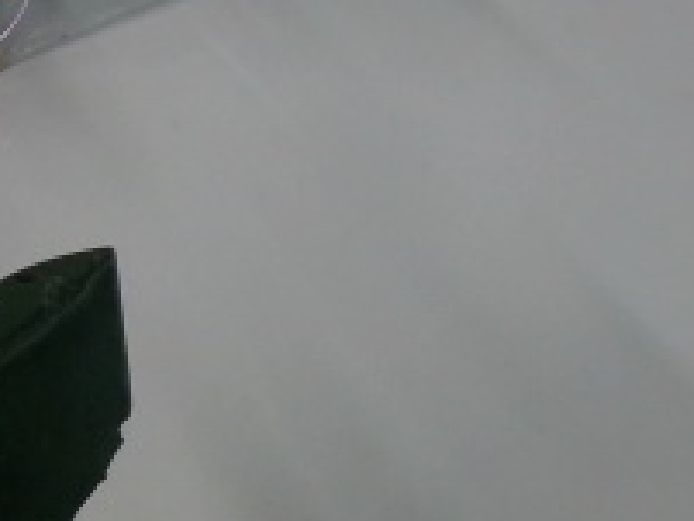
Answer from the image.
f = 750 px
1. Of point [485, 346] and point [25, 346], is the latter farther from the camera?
No.
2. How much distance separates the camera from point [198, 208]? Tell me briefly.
I'd estimate 25.1cm.
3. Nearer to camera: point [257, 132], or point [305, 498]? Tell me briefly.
Point [305, 498] is nearer.
